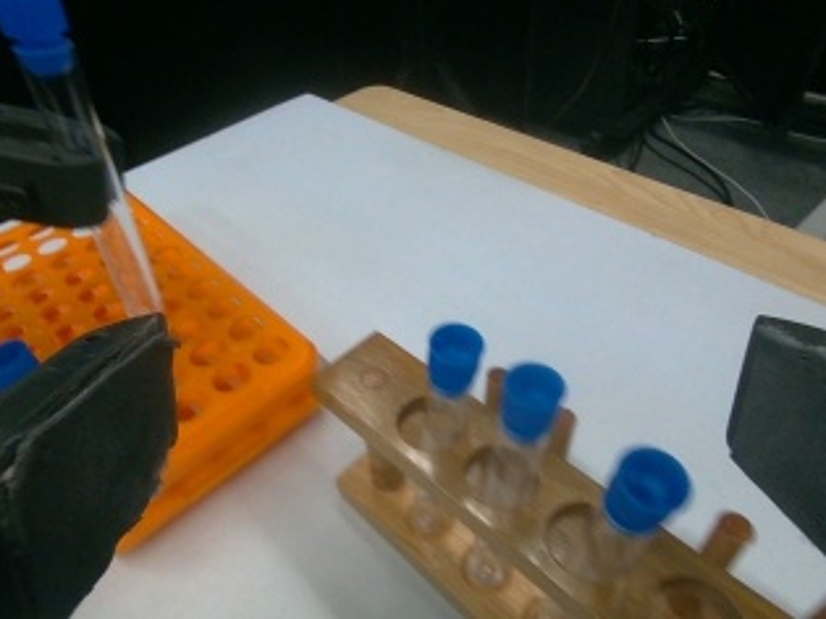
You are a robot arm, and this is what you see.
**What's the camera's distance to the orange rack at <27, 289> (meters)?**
approx. 0.323 meters

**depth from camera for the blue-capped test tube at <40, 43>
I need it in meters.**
approx. 0.147 meters

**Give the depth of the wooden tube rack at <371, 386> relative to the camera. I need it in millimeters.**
approx. 205 millimeters

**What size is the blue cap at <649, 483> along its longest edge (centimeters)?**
approx. 2.0 centimeters

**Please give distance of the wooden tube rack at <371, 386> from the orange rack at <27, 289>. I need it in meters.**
approx. 0.236 meters

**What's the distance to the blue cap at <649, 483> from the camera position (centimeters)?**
approx. 13.0 centimeters

